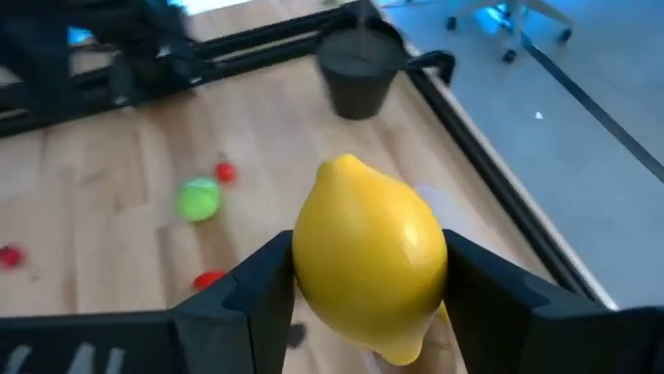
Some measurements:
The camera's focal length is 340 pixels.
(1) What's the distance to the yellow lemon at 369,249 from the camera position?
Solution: Estimated at 8.3 cm.
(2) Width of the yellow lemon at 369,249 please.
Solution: Just about 4.4 cm.
